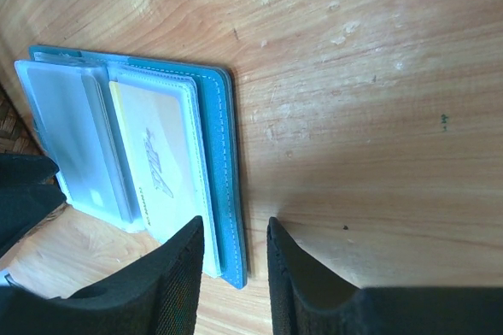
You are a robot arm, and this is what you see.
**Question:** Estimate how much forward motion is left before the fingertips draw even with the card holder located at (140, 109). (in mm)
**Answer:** 42mm

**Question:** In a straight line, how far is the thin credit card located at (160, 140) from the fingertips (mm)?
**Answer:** 48mm

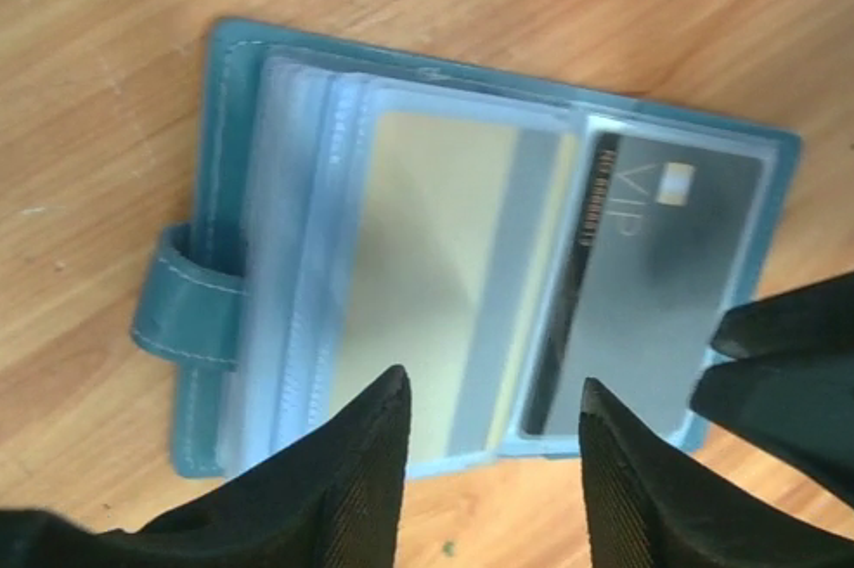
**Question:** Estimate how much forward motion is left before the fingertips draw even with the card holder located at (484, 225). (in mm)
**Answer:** 37mm

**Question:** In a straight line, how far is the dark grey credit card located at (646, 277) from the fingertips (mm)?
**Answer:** 72mm

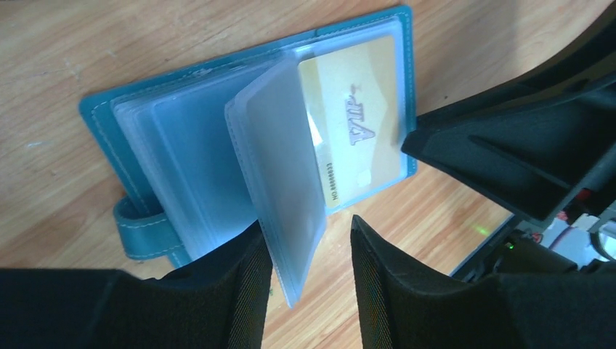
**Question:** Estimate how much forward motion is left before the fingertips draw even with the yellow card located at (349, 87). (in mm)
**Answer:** 53mm

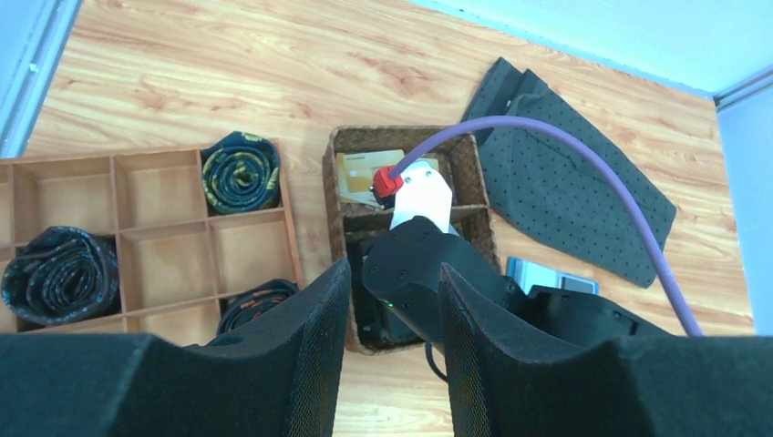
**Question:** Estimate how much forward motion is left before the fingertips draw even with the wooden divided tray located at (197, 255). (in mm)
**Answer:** 173mm

